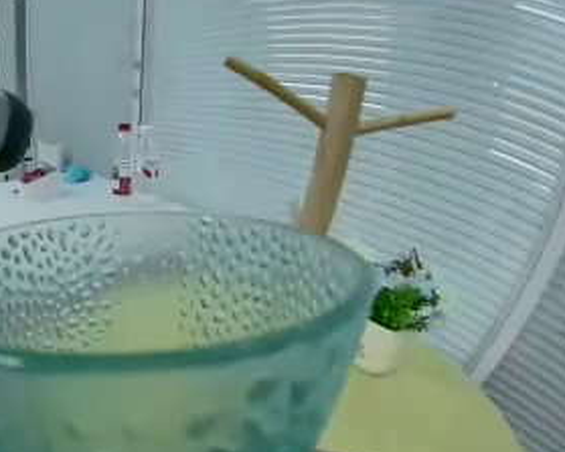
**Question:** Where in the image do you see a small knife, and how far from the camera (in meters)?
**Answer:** Not found

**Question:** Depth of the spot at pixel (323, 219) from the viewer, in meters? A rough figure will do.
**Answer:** 0.21m

